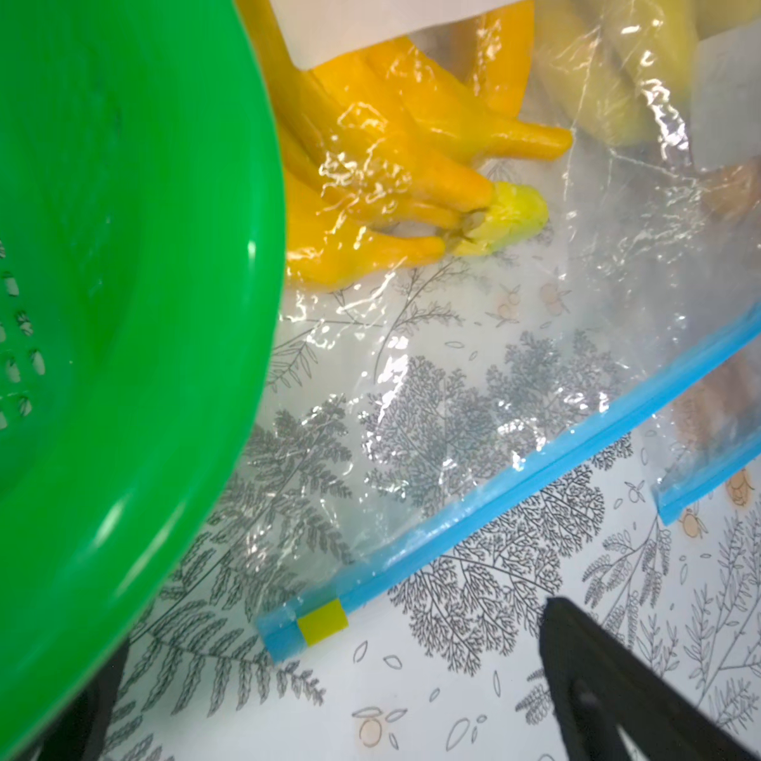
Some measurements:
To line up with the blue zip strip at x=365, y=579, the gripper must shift right.
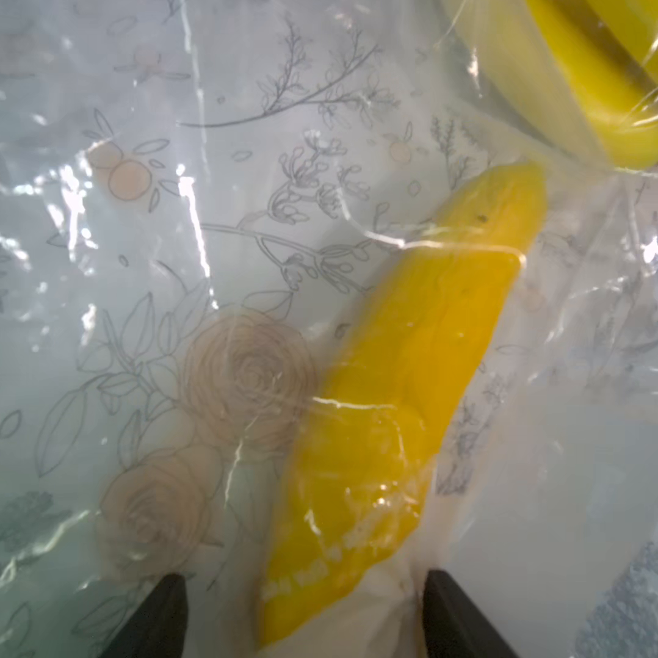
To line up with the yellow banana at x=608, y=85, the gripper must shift right.
